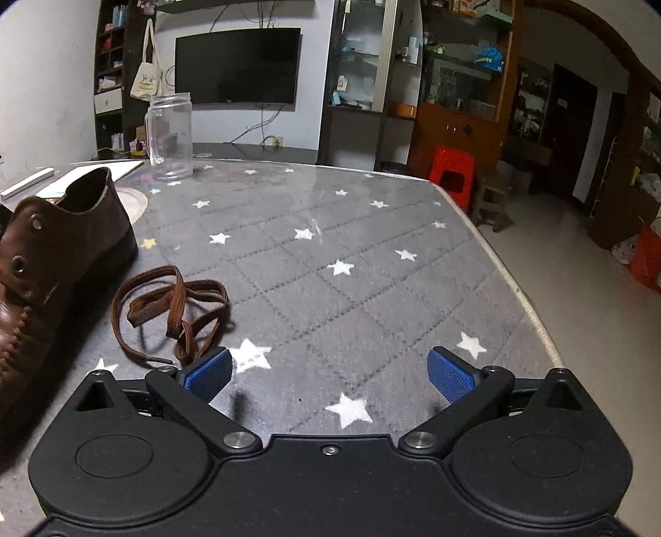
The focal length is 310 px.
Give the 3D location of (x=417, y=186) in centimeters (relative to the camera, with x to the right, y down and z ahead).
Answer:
(15.0, -15.0, 50.1)

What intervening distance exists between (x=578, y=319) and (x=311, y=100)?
2.284 metres

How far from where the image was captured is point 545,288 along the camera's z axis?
5.082ft

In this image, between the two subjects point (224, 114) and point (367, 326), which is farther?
point (224, 114)

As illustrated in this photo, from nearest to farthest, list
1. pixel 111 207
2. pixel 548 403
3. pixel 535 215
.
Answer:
1. pixel 548 403
2. pixel 111 207
3. pixel 535 215

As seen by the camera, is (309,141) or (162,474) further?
(309,141)

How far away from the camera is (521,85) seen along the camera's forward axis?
2.851 meters

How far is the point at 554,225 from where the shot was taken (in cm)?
256.2

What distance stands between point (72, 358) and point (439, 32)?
8.635 ft

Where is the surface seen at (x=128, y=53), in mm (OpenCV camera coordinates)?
(-1558, -1701, 1516)

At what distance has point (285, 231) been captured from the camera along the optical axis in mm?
313

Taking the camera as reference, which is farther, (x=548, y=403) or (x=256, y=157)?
(x=256, y=157)

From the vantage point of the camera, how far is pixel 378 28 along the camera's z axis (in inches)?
56.93

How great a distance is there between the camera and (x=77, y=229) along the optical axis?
0.157 m

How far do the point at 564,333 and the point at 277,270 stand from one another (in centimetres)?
161.2

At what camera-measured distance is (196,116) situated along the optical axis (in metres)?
2.099

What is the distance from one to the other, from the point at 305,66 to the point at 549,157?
3319 millimetres

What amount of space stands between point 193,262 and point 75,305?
111mm

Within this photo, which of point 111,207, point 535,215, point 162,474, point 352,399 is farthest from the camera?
point 535,215

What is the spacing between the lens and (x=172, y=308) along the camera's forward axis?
16.4cm

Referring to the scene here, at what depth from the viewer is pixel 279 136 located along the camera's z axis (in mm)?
2174

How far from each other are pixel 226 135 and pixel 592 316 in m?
2.924

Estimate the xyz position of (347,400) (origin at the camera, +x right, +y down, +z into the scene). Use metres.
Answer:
(0.009, 0.069, 0.159)
